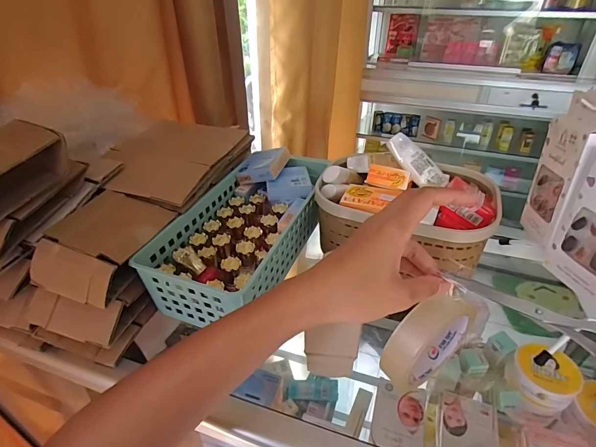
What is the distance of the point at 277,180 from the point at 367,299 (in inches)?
11.76

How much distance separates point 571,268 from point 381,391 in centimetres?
33.8

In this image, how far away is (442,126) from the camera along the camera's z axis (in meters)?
1.651

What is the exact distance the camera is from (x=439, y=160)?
6.201 feet

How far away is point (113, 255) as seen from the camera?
355mm

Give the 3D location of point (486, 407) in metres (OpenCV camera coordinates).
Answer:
(0.266, 0.259, 0.493)

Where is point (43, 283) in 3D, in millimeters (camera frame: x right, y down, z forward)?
(-263, 62, 361)

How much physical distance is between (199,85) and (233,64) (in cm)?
12.2

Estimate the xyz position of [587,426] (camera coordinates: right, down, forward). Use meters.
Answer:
(0.384, 0.268, 0.463)

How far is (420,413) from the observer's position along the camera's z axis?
0.506 meters

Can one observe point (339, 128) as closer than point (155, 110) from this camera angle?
No

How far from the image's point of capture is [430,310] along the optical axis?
29.5 cm

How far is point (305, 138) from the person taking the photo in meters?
1.156

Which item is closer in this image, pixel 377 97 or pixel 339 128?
pixel 339 128

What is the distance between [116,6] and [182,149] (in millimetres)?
249

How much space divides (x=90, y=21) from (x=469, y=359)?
78.4cm

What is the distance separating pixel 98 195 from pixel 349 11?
1169 millimetres

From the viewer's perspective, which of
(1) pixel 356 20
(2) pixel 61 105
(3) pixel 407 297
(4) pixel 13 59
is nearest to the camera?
(3) pixel 407 297

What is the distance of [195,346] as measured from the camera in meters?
0.243

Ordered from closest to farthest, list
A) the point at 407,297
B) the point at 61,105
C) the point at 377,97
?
the point at 407,297
the point at 61,105
the point at 377,97

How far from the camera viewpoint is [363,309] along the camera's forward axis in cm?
23.3

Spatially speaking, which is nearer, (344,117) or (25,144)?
(25,144)

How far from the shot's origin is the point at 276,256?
393mm
